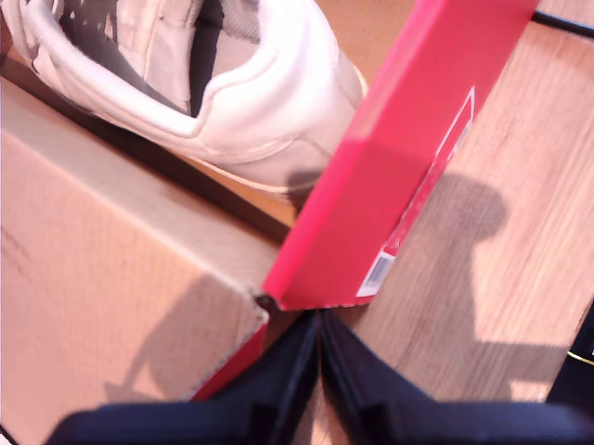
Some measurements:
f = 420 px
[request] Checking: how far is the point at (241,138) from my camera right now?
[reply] About 139 mm
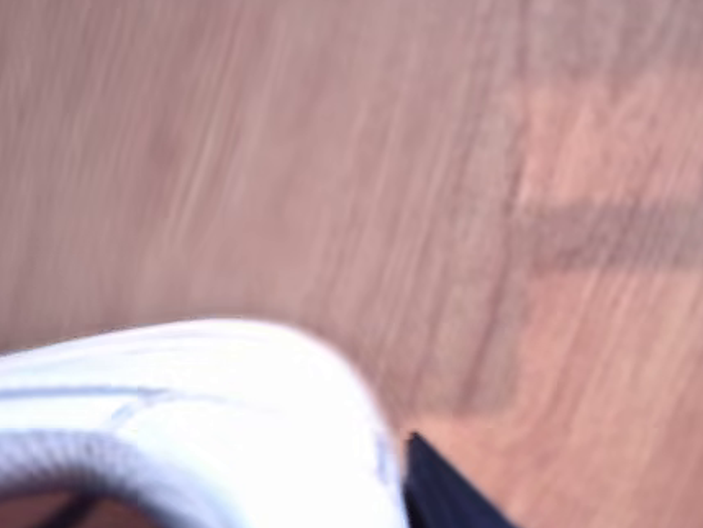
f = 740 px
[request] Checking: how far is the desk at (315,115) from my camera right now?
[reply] About 170 mm
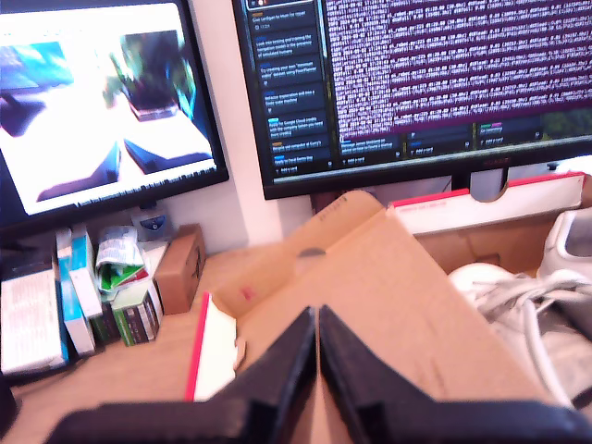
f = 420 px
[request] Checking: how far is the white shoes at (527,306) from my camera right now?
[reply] About 263 mm
